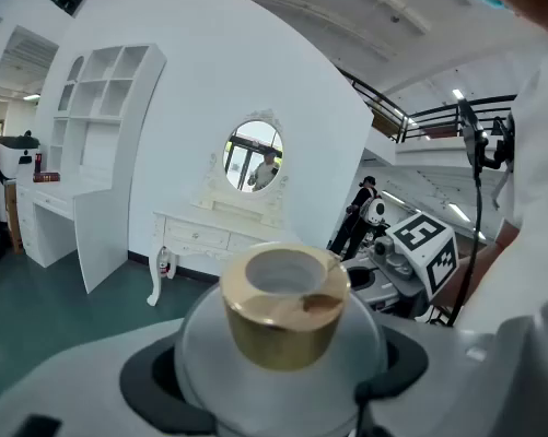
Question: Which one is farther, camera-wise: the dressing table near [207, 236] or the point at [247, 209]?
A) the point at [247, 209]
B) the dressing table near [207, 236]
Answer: A) the point at [247, 209]

